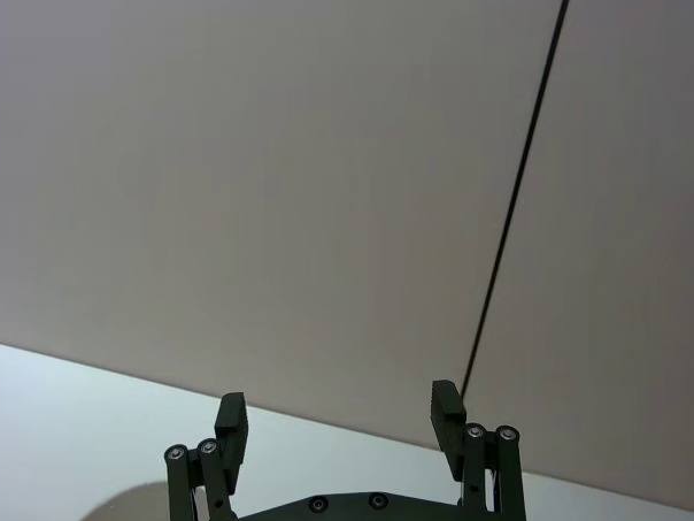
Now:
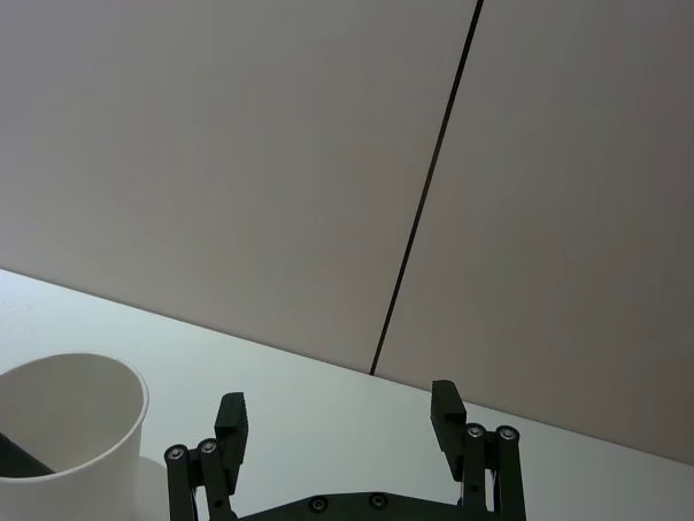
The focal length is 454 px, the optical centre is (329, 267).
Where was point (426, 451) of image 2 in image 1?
out of view
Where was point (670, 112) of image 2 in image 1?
out of view
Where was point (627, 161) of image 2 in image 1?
out of view
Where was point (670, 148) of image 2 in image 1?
out of view
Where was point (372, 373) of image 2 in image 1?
hidden
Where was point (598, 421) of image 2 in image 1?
out of view
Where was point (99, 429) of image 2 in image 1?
out of view
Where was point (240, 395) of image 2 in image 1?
on the gripper
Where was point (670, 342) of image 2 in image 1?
out of view
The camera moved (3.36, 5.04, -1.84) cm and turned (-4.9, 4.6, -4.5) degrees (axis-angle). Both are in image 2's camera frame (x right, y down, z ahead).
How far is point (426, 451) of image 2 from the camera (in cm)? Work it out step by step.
In image 1: out of view, so can't triangulate
Depth by eye ≈ 38.6 cm
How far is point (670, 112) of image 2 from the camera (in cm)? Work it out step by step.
In image 1: out of view, so can't triangulate
Depth by eye ≈ 29.8 cm
